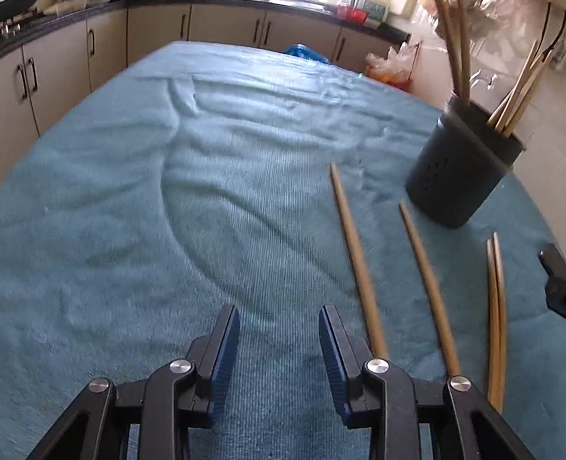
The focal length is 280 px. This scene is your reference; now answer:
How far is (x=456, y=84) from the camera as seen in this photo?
0.547 feet

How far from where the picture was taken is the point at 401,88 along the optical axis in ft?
3.567

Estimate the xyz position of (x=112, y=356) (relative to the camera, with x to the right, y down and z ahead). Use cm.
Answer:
(-7.6, 5.6, 9.8)

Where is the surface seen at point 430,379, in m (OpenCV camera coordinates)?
(0.084, 0.083, 0.125)

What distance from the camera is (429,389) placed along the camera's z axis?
6.9cm

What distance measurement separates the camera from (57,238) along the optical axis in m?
0.126

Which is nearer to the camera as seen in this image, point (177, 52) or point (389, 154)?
point (389, 154)

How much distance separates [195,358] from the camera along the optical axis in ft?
0.265

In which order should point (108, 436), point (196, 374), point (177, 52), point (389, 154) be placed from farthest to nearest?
point (177, 52) > point (389, 154) > point (196, 374) > point (108, 436)

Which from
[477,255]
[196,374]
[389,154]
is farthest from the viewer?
[389,154]

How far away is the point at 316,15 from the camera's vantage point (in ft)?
3.425

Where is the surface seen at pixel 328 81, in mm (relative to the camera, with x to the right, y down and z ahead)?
(73, -242, 405)

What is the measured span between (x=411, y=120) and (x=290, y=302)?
1.250ft

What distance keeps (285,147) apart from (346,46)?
4.233 ft

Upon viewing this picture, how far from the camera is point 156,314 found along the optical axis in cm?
11.8

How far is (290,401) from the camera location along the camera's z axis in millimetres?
107

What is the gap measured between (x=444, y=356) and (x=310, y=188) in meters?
0.150

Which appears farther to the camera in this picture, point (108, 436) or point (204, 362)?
point (204, 362)

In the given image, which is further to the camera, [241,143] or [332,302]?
[241,143]

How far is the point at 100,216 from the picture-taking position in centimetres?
14.5

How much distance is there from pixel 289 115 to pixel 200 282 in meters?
0.212

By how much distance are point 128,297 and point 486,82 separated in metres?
0.614

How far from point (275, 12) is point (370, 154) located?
1236 millimetres
